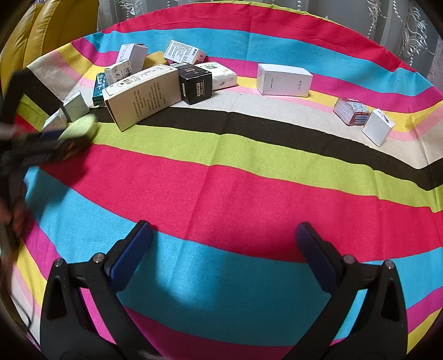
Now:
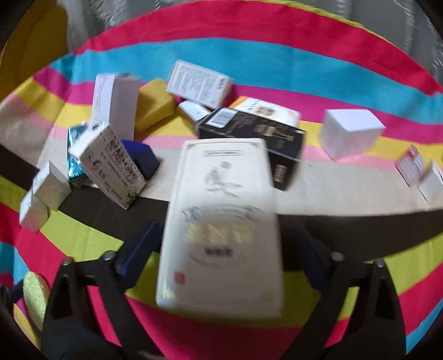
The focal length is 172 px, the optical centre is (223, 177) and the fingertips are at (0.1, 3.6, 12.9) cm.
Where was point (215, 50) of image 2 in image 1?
[198, 35]
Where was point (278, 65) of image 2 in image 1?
[238, 44]
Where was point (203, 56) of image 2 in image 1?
[190, 38]
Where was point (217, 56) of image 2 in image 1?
[199, 39]
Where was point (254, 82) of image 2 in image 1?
[221, 55]
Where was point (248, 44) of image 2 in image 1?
[219, 31]
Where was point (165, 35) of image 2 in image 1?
[168, 25]
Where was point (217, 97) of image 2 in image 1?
[191, 60]
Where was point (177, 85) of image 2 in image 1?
[169, 53]
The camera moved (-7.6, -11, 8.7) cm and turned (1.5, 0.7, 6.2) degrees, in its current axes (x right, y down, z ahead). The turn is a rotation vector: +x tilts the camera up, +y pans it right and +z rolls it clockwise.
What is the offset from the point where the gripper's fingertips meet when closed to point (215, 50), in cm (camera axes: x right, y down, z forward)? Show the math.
In image 1: (198, 35)
Lens distortion: too large to triangulate
Depth by eye: about 18.1 cm
Right of the camera: about -1.0 cm
Down from the camera: about -16.7 cm
Offset = (right, down, depth) - fingertips = (-1.0, -16.7, 18.1) - (0.1, 3.6, 12.9) = (-1.1, -20.3, 5.2) cm
Between the fingers? no
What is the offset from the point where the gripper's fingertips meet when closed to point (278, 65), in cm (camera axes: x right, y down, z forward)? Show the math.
In image 1: (238, 44)
Lens distortion: too large to triangulate
Depth by eye: about 19.5 cm
Right of the camera: about 7.8 cm
Down from the camera: about -15.8 cm
Offset = (right, down, depth) - fingertips = (7.8, -15.8, 19.5) - (0.1, 3.6, 12.9) = (7.7, -19.4, 6.6) cm
Between the fingers? no
